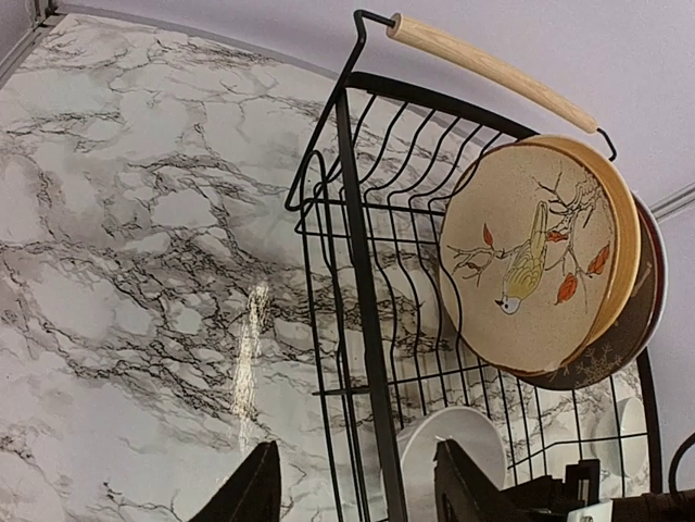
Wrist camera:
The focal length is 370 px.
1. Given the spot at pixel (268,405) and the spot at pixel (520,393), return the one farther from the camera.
the spot at pixel (520,393)
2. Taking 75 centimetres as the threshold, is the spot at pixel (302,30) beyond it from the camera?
nope
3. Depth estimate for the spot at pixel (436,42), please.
19.9 centimetres
